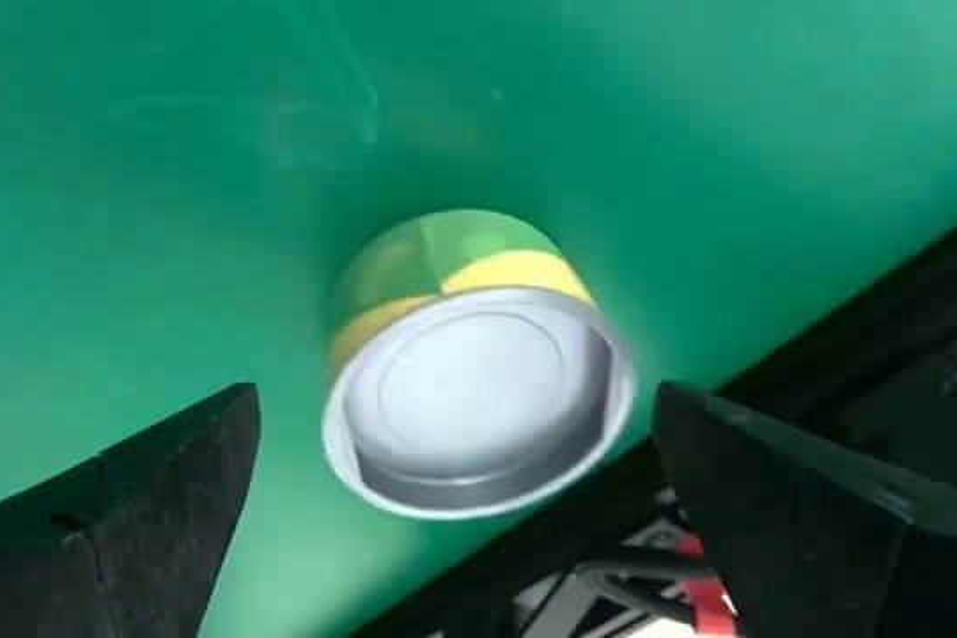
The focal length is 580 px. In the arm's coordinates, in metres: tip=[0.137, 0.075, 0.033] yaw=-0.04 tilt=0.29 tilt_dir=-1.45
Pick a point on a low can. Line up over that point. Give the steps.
Low can: at (472, 390)
Spot straight below the gripper: (466, 372)
Error right in the picture ~ 0.001 m
Error up in the picture ~ -0.005 m
Picture right, in the arm's axes = (cos(yaw), sin(yaw)) = (cos(-0.04), sin(-0.04)) = (0.999, -0.040)
Picture up, in the arm's axes = (-sin(yaw), cos(yaw)) = (0.040, 0.999)
Move = error right * picture right + error up * picture up = 0.001 * (0.999, -0.040) + (-0.005) * (0.040, 0.999) = (0.001, -0.005) m
New position = tip + move = (0.137, 0.075) + (0.001, -0.005) = (0.138, 0.070) m
Distance to move = sqrt(0.001**2 + (-0.005)**2) = 0.005 m
Lined up to begin with (within 0.02 m)? 0.005 < 0.02, so yes
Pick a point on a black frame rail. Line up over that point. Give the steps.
Black frame rail: at (846, 337)
Spot straight below the gripper: (466, 372)
Error right in the picture ~ 0.109 m
Error up in the picture ~ -0.019 m (as if seen from straight overhead; perspective puts the point's pixel above the landing spot)
Picture right, in the arm's axes = (cos(yaw), sin(yaw)) = (cos(-0.04), sin(-0.04)) = (0.999, -0.040)
Picture up, in the arm's axes = (-sin(yaw), cos(yaw)) = (0.040, 0.999)
Move = error right * picture right + error up * picture up = 0.109 * (0.999, -0.040) + (-0.019) * (0.040, 0.999) = (0.108, -0.023) m
New position = tip + move = (0.137, 0.075) + (0.108, -0.023) = (0.245, 0.052) m
Distance to move = sqrt(0.108**2 + (-0.023)**2) = 0.110 m
Lined up to begin with (within 0.02 m)? 0.110 >= 0.02, so no
